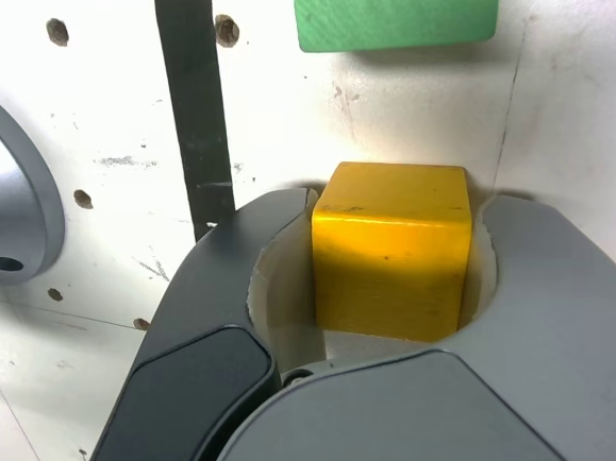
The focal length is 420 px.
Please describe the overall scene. A gripper with dark grey fingers is positioned around a yellow block above a scuffed white surface with several holes. A green block lies near the top of the view, and a black strip runs along the surface to the left of it. Part of a rounded grey object is visible at the left edge.
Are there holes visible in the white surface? Yes, several holes are visible in the white surface.
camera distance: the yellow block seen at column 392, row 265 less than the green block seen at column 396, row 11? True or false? False
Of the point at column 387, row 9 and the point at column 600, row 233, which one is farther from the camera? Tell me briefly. the point at column 600, row 233
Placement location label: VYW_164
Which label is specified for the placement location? The specified placement location label is VYW_164.
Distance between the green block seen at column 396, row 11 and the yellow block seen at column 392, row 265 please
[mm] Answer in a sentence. It's about 59 mm.
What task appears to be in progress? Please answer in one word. Grasping
